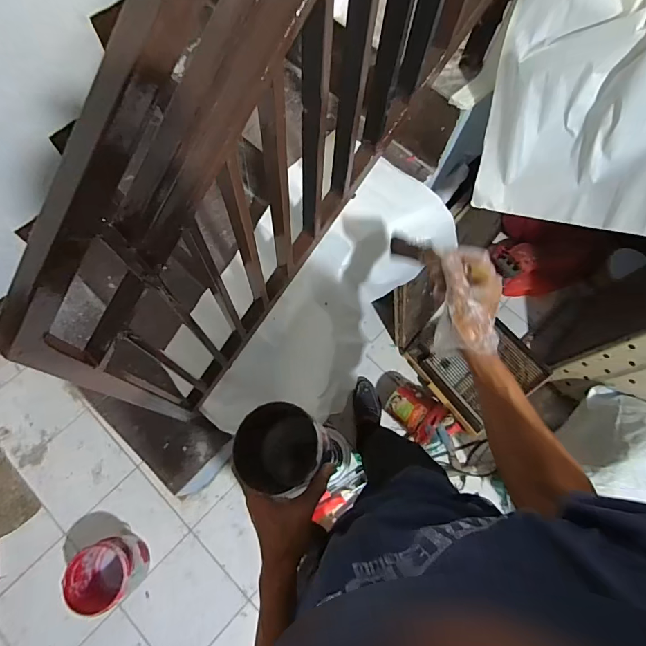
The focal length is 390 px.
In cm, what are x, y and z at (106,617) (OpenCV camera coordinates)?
(-69.4, 94.7, 124.5)

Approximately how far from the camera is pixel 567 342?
167.2cm

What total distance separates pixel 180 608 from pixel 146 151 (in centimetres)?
145.5

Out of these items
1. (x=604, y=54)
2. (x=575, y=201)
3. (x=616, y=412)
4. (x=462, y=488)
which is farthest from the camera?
(x=462, y=488)

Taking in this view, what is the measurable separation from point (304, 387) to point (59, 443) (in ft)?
3.444

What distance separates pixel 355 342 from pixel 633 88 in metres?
0.787

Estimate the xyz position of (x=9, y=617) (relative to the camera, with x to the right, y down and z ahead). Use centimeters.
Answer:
(-102.5, 96.2, 126.7)

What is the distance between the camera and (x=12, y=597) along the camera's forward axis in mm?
1286

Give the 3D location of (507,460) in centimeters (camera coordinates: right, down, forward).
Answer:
(24.1, 18.0, 50.7)

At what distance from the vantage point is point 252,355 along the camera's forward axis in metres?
1.029

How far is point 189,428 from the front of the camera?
4.135ft

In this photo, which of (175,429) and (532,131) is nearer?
(532,131)

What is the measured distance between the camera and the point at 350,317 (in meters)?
1.042

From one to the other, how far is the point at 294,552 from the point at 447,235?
29.31 inches

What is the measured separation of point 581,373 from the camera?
54.21 inches

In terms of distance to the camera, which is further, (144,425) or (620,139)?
(144,425)

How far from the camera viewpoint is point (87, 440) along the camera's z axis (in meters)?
1.448

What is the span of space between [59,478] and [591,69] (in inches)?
72.40

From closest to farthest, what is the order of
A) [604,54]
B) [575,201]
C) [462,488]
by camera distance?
1. [604,54]
2. [575,201]
3. [462,488]

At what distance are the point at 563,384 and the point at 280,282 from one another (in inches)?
49.33

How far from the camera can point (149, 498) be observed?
1381 mm

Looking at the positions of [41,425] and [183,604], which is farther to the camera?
[41,425]

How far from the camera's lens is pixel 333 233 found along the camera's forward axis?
2.856ft
